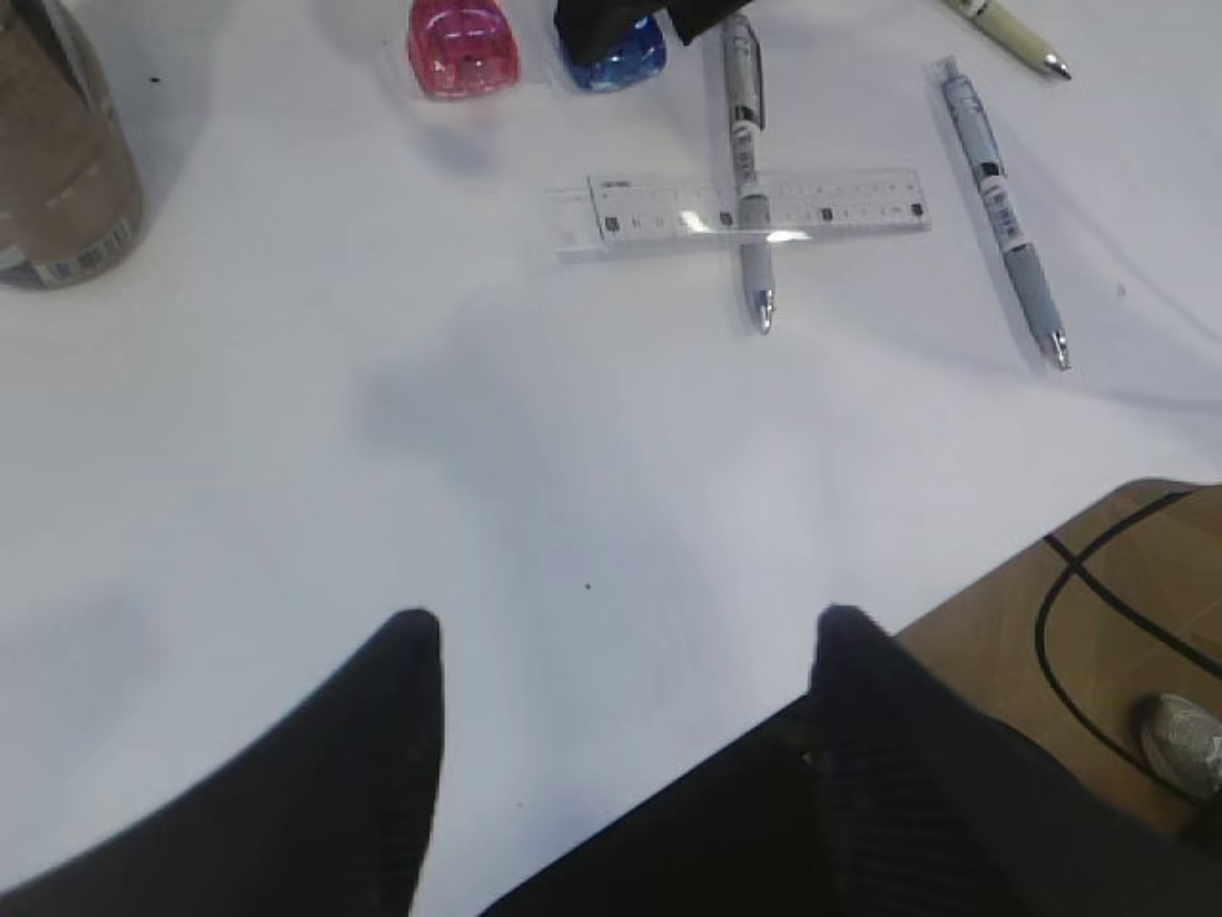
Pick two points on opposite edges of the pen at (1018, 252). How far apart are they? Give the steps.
Actual size ≈ 14.8 cm
Opposite edges: (949, 59), (1059, 367)
Size in the image = √((1059 - 949)² + (367 - 59)²) = 327 px
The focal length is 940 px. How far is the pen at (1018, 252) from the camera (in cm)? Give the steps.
Distance = focal length · actual size / size in the image = 940 · 14.8 / 327 = 42.5 cm
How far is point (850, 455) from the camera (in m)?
0.366
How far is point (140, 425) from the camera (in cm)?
29.4
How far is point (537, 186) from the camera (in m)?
0.356
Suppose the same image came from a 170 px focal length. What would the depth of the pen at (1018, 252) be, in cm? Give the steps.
Distance = focal length · actual size / size in the image = 170 · 14.8 / 327 = 7.7 cm
